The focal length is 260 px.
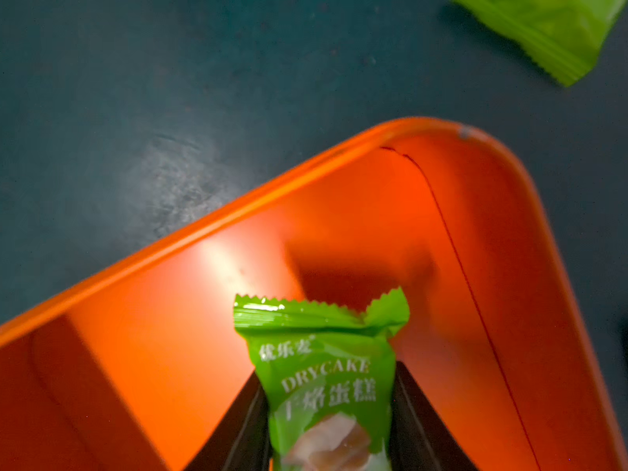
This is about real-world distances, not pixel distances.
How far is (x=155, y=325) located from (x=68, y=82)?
10.1 centimetres

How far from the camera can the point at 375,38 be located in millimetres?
102

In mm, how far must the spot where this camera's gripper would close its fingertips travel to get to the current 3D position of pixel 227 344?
49

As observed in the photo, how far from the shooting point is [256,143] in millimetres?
109

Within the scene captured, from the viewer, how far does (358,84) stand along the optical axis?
105 mm

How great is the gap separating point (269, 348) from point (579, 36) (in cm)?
15.2

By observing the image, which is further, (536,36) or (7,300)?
(7,300)

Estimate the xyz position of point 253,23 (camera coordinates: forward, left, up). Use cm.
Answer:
(10.2, 2.3, 7.7)

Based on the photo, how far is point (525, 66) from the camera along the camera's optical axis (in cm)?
10.2

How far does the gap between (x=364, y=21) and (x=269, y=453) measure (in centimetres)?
14.5

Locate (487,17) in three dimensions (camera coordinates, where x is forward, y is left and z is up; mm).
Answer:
(98, -66, 77)

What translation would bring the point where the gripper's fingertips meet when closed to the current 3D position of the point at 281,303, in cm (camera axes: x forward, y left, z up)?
(-1.6, 1.2, 3.1)

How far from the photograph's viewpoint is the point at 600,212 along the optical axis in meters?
0.110

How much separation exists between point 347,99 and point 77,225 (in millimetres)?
127

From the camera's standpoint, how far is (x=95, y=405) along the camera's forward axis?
0.411 feet

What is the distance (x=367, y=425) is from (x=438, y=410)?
0.245 ft

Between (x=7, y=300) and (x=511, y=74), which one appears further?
(x=7, y=300)

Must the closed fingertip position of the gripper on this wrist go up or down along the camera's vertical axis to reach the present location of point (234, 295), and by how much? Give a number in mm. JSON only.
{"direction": "up", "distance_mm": 25}

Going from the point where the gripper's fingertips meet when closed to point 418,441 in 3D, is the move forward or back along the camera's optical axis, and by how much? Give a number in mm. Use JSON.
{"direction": "back", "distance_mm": 33}

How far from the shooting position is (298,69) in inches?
4.10

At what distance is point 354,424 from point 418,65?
0.387 feet

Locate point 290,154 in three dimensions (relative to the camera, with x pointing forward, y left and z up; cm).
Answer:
(11.0, 1.0, 3.1)

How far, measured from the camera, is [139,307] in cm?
12.0

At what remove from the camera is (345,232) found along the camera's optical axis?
112 millimetres
